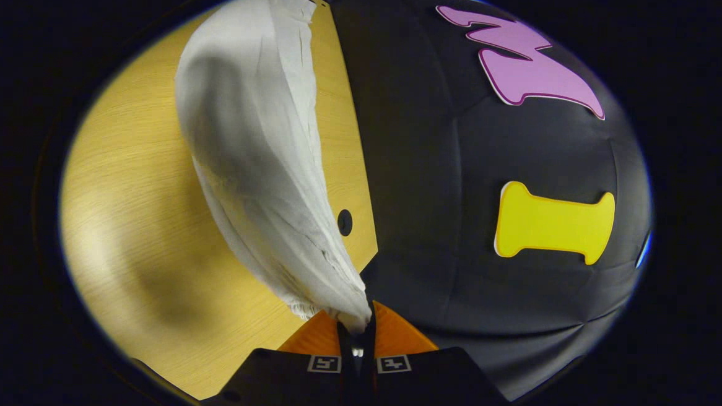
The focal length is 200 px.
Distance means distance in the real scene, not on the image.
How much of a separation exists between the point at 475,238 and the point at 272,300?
38.7 cm

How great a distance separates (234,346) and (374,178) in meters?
0.488

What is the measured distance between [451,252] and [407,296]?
21.4 cm

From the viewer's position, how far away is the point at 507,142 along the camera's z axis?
26.6 cm

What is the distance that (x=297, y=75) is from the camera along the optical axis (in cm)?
29.5

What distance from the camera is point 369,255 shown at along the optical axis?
51.9cm

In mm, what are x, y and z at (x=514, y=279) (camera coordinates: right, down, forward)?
(340, 180, 307)

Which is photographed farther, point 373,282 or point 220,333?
point 373,282

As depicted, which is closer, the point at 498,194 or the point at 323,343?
the point at 323,343

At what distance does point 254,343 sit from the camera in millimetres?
173

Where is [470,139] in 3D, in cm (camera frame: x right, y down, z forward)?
(20.1, -13.5, 30.9)

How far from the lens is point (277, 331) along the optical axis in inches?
8.42

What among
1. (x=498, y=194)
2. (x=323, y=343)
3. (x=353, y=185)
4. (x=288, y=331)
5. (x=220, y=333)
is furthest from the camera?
(x=353, y=185)

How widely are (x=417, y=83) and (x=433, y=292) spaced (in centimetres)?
55.6

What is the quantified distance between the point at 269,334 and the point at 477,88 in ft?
1.875

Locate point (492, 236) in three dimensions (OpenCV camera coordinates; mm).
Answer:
(266, 71, 331)

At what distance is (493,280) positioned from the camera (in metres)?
0.339

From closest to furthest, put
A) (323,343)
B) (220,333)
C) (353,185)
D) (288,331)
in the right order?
(323,343) < (220,333) < (288,331) < (353,185)

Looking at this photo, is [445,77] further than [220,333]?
Yes

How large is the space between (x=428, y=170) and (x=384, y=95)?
8.65 inches

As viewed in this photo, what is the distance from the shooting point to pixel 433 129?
34.7cm

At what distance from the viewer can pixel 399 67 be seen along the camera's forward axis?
33.4 cm

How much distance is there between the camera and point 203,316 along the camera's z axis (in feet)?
0.414
